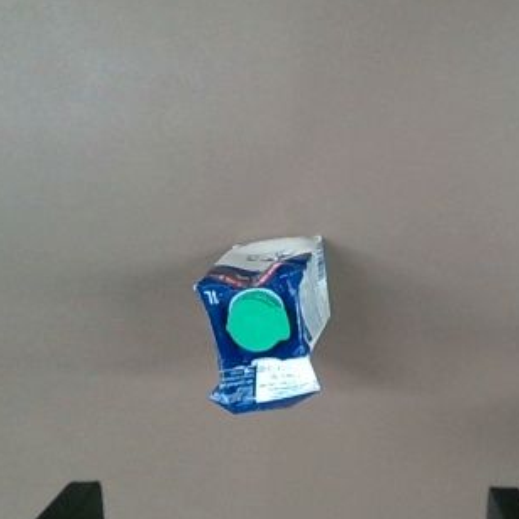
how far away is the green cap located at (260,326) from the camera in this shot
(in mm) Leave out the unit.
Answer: 350
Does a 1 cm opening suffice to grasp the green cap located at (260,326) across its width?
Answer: no
